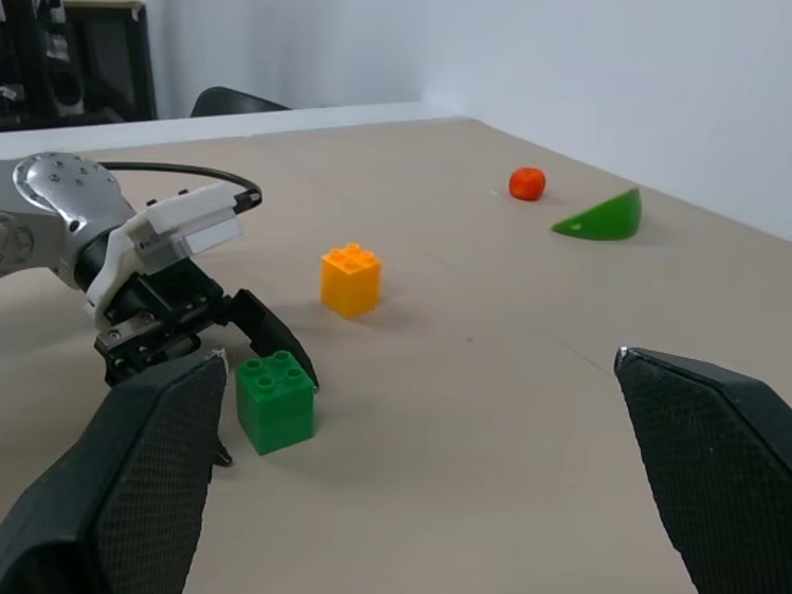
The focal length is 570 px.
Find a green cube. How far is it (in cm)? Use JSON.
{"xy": [274, 385], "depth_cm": 27.4}
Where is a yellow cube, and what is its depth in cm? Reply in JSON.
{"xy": [350, 289], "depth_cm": 38.4}
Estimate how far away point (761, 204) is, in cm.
62.8
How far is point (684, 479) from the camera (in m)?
0.081
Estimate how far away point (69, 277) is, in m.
0.314
